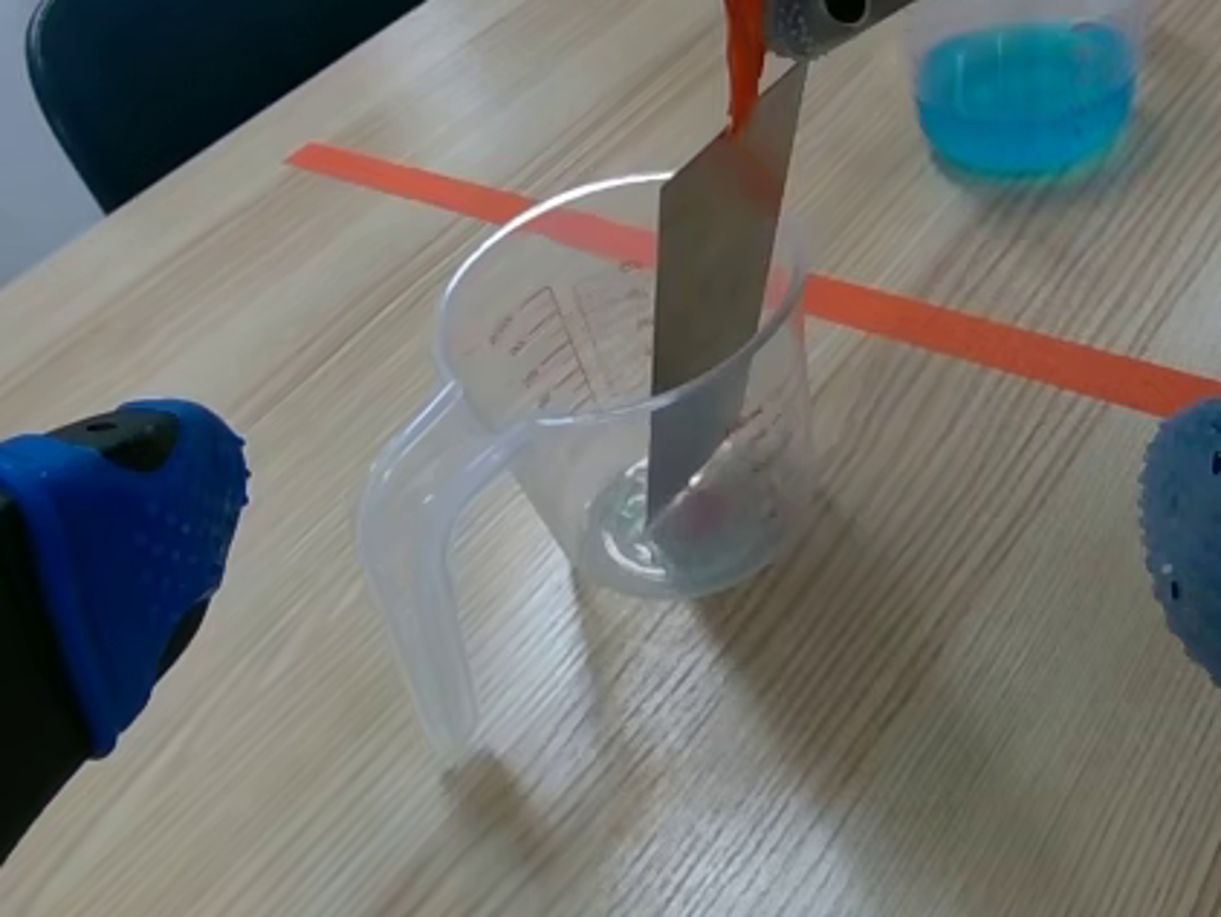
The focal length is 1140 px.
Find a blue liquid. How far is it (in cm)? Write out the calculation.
Location: (1031, 96)
Opposite edges: (918, 99), (1132, 99)
Apparent span = 1132 − 918 = 214 px
Real span ≈ 7.3 cm
Distance = focal length × real span / apparent span = 1140 × 7.3 / 214 = 38.9 cm
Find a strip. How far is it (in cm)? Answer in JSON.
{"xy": [1106, 377], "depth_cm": 33.1}
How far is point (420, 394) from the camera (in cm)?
41.0
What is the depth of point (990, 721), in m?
0.265
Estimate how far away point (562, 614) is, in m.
0.319
